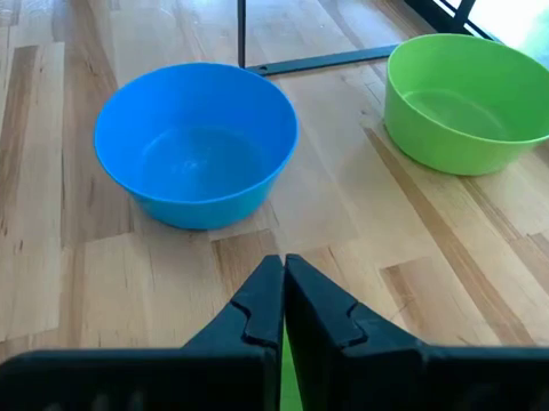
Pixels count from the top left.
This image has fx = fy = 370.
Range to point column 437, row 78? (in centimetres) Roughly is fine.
32cm

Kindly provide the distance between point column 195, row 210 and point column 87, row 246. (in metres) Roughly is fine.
0.08m

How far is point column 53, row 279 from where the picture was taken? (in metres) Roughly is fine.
0.20m

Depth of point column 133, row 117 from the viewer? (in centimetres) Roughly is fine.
24cm

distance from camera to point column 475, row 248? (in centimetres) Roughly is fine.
24cm

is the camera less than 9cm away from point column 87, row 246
no

